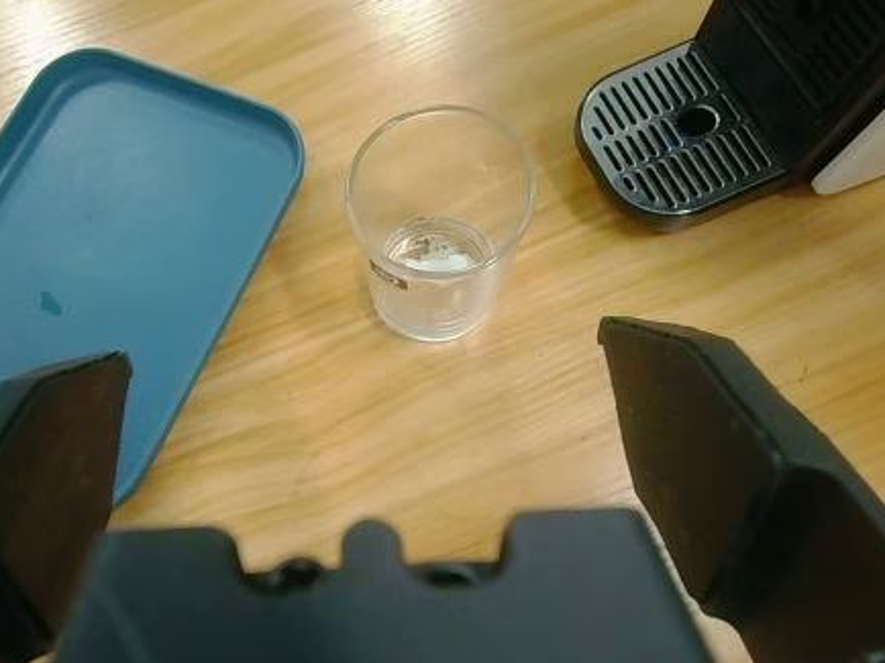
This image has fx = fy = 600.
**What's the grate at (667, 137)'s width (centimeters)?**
7.4

